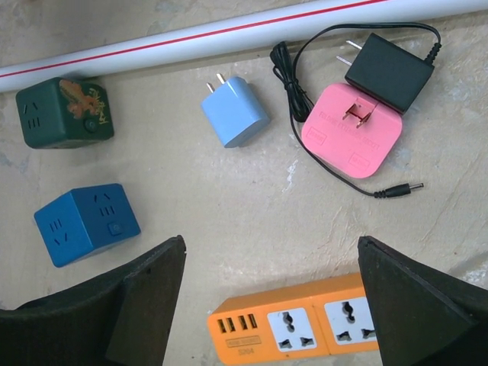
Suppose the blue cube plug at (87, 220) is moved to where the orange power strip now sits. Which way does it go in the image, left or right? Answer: Right
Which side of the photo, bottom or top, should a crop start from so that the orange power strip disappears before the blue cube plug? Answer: Bottom
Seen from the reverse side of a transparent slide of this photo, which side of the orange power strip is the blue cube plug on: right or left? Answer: Right
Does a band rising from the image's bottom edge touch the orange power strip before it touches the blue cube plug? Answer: Yes
